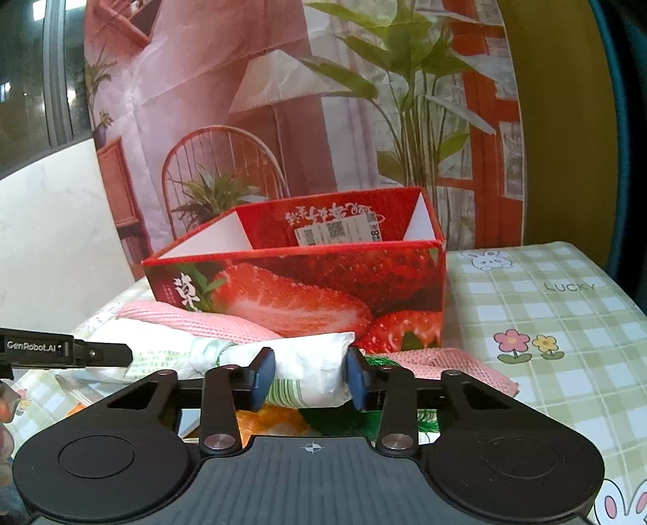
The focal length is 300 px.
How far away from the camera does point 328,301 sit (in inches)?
9.75

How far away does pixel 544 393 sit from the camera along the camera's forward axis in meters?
0.187

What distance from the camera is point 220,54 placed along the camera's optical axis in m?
0.528

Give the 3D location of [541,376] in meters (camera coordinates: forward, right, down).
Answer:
(0.204, 0.210, 0.086)

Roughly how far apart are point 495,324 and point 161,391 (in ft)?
1.078

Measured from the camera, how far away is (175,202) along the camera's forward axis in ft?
2.569

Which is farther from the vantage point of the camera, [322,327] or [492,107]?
[492,107]

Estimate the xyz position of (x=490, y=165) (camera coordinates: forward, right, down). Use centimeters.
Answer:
(45.7, 33.6, -21.7)

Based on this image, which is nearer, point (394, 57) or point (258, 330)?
point (258, 330)

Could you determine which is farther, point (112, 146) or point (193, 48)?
point (112, 146)

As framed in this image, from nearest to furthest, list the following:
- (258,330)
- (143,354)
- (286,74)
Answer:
(143,354), (258,330), (286,74)

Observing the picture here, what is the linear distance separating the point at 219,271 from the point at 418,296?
0.173 meters

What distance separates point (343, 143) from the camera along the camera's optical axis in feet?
1.813

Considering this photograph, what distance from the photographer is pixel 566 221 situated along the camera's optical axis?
437 mm

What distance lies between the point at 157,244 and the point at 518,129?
1.017m

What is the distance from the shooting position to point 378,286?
8.99 inches

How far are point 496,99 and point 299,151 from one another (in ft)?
1.356

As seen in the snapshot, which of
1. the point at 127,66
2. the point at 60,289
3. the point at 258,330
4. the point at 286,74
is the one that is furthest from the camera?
the point at 60,289

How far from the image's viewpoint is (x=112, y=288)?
1074mm

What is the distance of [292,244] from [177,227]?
20.02 inches

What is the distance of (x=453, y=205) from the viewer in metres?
0.520

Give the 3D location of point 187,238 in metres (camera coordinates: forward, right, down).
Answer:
(0.376, -0.161, -0.058)

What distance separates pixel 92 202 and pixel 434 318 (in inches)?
49.54
